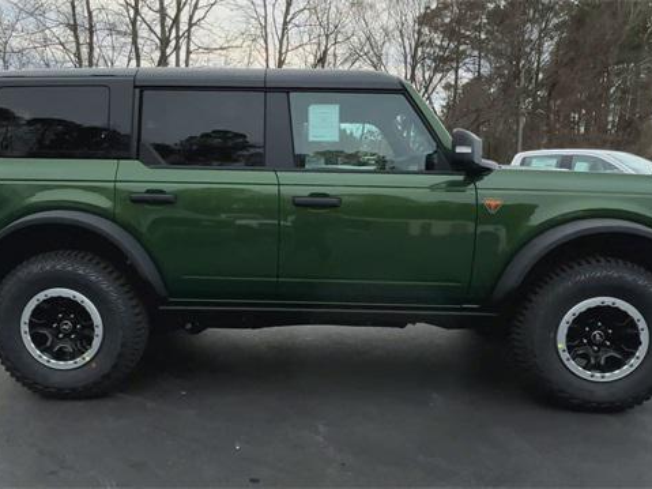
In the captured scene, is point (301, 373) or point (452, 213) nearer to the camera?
point (452, 213)

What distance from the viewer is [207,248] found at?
3.38m

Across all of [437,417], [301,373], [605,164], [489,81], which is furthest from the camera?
[489,81]

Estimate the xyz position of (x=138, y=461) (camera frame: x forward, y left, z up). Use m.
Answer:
(2.77, 0.91, -1.05)

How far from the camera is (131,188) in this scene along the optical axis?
131 inches

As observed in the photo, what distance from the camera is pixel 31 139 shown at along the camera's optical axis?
11.3 ft

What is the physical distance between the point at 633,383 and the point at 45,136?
3771mm

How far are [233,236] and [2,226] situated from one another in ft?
4.53

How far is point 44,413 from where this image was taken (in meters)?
3.28

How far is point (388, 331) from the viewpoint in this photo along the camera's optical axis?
5.07 m

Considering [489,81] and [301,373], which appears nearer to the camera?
[301,373]

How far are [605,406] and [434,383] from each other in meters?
1.02

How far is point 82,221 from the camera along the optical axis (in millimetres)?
3298

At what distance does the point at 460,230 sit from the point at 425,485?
4.65ft

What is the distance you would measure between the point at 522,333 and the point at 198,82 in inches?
96.2

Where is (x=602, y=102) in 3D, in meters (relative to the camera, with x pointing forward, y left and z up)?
(29.17, -14.00, 7.17)

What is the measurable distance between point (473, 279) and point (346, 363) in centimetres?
129

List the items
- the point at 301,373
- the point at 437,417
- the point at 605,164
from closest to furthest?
the point at 437,417 < the point at 301,373 < the point at 605,164

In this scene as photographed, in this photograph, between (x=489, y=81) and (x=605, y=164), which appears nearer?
(x=605, y=164)

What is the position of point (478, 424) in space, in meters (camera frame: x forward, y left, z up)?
(3.23, -0.86, -1.01)

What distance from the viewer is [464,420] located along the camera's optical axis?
10.8ft

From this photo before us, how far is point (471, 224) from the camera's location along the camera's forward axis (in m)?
3.32

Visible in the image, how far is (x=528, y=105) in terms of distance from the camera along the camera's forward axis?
28.5 meters
